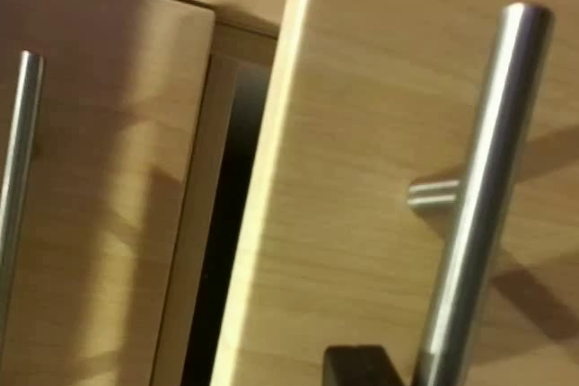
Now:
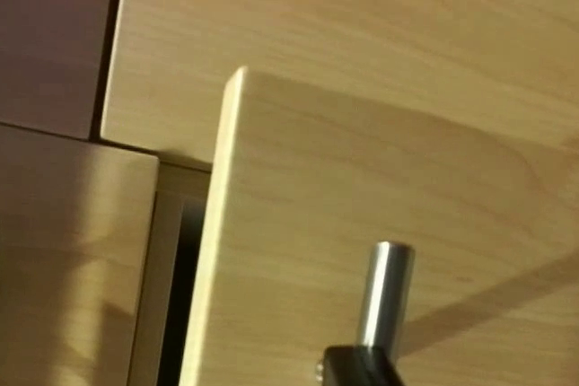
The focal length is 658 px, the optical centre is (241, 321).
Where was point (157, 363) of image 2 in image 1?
[205, 237]
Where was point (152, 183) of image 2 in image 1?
[207, 41]
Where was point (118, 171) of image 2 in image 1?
[173, 26]
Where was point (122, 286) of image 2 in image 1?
[172, 151]
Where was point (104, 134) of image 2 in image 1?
out of view
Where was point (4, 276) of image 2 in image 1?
[49, 131]
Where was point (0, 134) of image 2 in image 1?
out of view
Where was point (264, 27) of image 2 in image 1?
out of view
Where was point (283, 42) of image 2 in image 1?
out of view
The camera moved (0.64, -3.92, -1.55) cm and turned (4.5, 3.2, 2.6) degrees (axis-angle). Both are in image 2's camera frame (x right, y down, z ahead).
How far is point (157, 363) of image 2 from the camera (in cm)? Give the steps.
In image 1: (205, 237)
Lens distortion: small
With the camera's turn undone = (205, 237) rotated by (-4.5, -3.2, -2.6) degrees = (166, 291)
Parallax in y = 291 - 363 = -72 px
Pixels from centre = 291 - 321 = -30 px
Depth = (focal length × move down - pixels from centre × move ahead) / parallax = (658 × (-3.92) - (-30) × (-1.55)) / (-72) = (-2579.36 - 46.5) / (-72) = -2625.86 / (-72) = 36.5 cm
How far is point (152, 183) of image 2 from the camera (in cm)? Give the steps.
In image 1: (207, 41)
Lens distortion: small
With the camera's turn undone = (207, 41) rotated by (-4.5, -3.2, -2.6) degrees = (160, 102)
Parallax in y = 102 - 183 = -81 px
Pixels from centre = 102 - 321 = -219 px
Depth = (focal length × move down - pixels from centre × move ahead) / parallax = (658 × (-3.92) - (-219) × (-1.55)) / (-81) = (-2579.36 - 339.45) / (-81) = -2918.81 / (-81) = 36.0 cm
